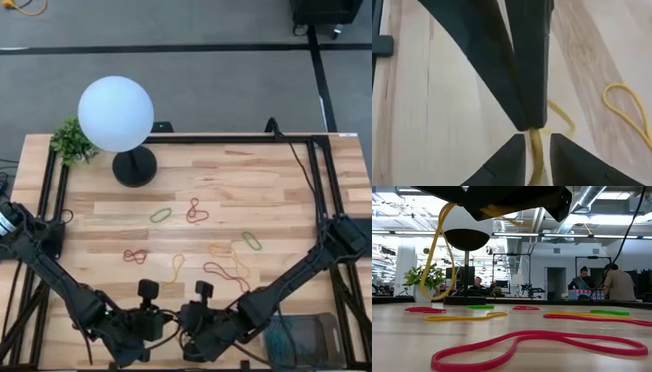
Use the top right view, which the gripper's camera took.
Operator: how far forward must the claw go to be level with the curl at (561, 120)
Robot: about 109 mm
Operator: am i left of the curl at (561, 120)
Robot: yes
